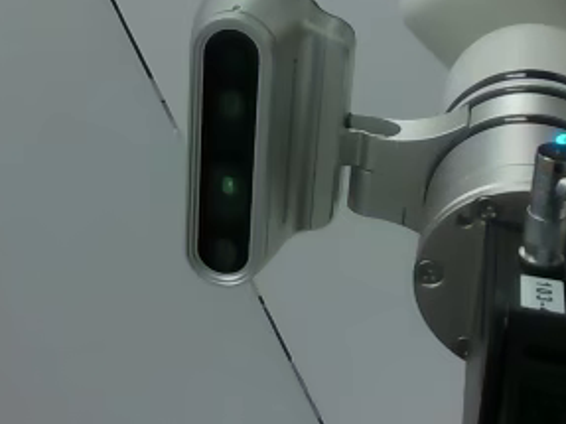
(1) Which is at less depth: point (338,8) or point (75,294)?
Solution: point (75,294)
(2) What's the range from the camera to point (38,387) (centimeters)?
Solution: 71.0 centimeters
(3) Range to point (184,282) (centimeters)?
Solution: 91.2 centimeters
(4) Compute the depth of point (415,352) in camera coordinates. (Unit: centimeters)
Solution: 97.2 centimeters
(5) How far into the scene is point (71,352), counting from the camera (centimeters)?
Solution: 75.4 centimeters
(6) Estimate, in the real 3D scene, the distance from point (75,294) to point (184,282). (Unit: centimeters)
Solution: 14.0 centimeters
